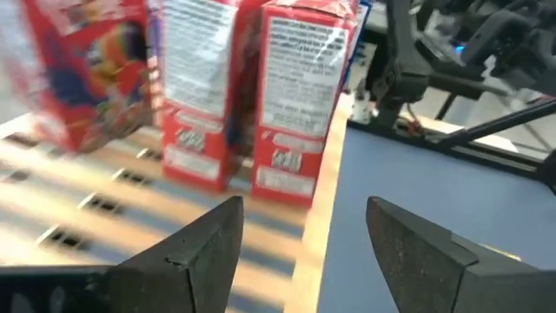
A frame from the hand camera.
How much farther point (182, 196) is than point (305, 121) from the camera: 3.5 cm.
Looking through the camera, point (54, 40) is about 15.3 cm away.
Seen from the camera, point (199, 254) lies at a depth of 6.4 cm.
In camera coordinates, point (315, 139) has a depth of 15.2 cm.
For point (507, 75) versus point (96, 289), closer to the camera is point (96, 289).
